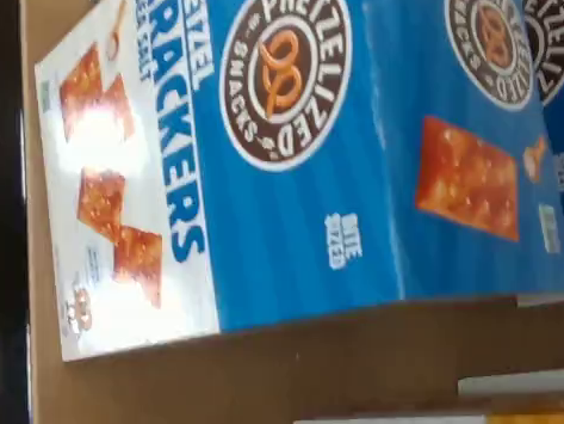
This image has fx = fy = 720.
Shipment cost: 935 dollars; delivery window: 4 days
Is the surface at <401, 400> set back farther from the camera than the blue box located at <292, 131>? (yes/no) Answer: Yes.
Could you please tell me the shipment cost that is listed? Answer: 935 dollars
Checking: how far is the surface at <512, 348> from my camera right now (m)? Use a full sentence. Answer: From the lens, the surface at <512, 348> is about 0.523 m away.
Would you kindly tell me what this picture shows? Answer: It shows a blue and white box of pretzel crackers turned on its side against a brown surface, with parts of other packages at the edges.
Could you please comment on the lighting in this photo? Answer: Bright glare washes out parts of the white panel on the left.
What depth would a depth sensor at the camera report for the surface at <47, 172> (m)? Use a full sentence. Answer: The camera sees the surface at <47, 172> at a depth of 0.336 m.
Depth to the surface at <187, 367>, please. Answer in m. Use a full sentence. Answer: The estimated depth of the surface at <187, 367> from the camera is 0.362 m.
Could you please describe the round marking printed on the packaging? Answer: It is a dark brown circle with white lettering around a pretzel picture in the middle.
